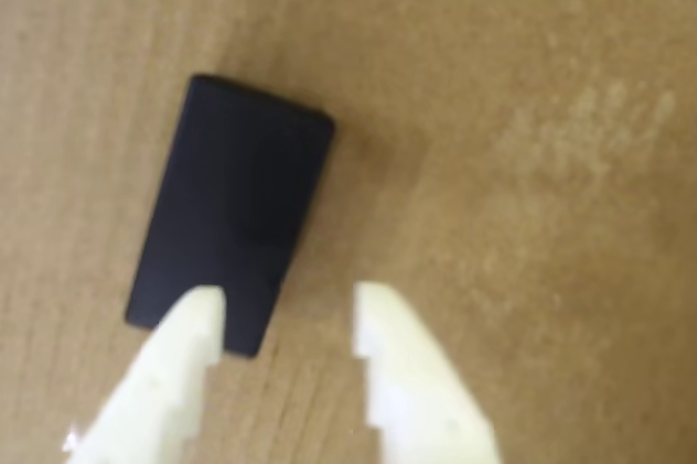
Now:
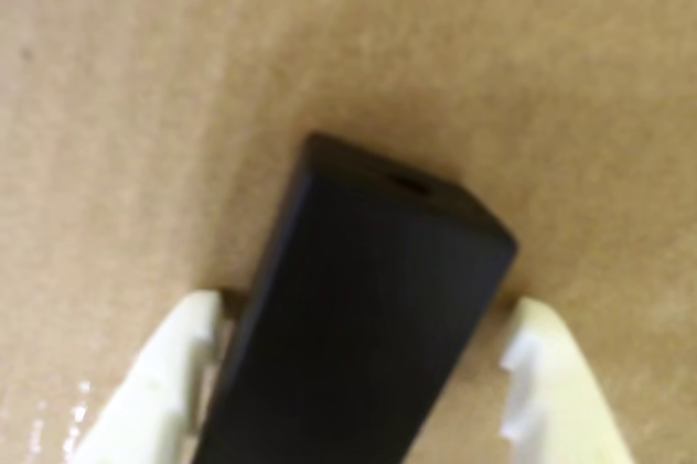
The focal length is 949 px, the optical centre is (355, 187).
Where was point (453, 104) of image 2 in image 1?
[311, 53]
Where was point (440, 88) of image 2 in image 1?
[300, 42]
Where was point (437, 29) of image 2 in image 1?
[291, 0]
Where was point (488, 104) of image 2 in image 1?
[335, 51]
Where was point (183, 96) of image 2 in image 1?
[125, 60]
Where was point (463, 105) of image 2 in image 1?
[318, 53]
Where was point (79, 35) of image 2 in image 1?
[53, 23]
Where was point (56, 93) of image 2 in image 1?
[41, 64]
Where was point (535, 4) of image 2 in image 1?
out of view
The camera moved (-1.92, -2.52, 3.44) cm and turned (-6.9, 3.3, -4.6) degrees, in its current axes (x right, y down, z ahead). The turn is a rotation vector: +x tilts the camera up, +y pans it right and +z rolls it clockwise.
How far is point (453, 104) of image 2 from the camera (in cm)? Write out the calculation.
Match in image 1: (311, 53)
Lens distortion: small
With the camera's turn undone = (311, 53) rotated by (6.9, -3.3, 4.6) degrees = (270, -72)
Shift in x = 270 - 453 = -183 px
Pixels from centre = 270 - 355 = -85 px
Depth = (focal length * move right - pixels from centre * move ahead) / shift = (949 * (-1.92) - (-85) * 3.44) / (-183) = (-1822.08 - (-292.4)) / (-183) = -1529.68 / (-183) = 8.4 cm
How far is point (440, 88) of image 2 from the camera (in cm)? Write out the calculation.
Match in image 1: (300, 42)
Lens distortion: small
With the camera's turn undone = (300, 42) rotated by (6.9, -3.3, 4.6) degrees = (260, -85)
Shift in x = 260 - 440 = -180 px
Pixels from centre = 260 - 355 = -95 px
Depth = (focal length * move right - pixels from centre * move ahead) / shift = (949 * (-1.92) - (-95) * 3.44) / (-180) = (-1822.08 - (-326.8)) / (-180) = -1495.28 / (-180) = 8.3 cm
